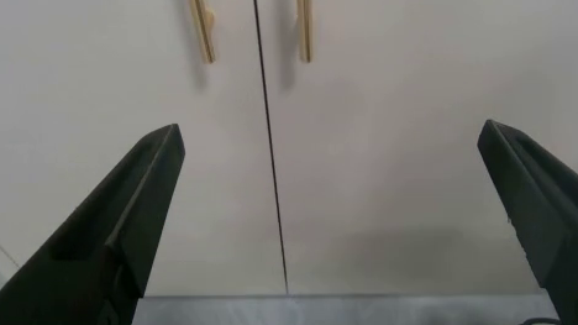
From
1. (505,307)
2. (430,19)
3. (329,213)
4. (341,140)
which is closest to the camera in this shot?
(430,19)

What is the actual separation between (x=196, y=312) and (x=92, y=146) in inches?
18.99

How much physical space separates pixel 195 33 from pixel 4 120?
0.700 feet

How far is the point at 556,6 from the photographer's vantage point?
0.299 meters

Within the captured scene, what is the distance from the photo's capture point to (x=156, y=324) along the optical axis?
0.768m

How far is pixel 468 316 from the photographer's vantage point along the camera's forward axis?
0.741 m

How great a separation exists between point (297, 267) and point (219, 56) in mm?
355

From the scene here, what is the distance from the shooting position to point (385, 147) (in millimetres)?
407

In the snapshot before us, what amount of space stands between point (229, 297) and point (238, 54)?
17.56 inches

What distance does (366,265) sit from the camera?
57.8 cm

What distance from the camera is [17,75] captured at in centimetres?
34.5

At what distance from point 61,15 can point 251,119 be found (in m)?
0.171

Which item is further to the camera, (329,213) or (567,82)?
(329,213)

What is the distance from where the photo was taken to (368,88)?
354 millimetres

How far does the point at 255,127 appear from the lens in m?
0.387

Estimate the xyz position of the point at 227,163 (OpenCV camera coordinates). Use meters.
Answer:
(-0.064, 0.001, 0.425)

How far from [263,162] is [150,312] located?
509 millimetres

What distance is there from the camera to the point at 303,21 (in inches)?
11.71

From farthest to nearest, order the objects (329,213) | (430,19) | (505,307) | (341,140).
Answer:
1. (505,307)
2. (329,213)
3. (341,140)
4. (430,19)

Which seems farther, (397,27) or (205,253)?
(205,253)

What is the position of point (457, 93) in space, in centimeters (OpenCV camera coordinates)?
(15.3, -6.3, 35.8)

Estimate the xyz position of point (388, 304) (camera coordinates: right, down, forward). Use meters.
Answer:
(0.191, 0.273, 0.771)

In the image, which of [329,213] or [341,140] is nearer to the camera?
[341,140]
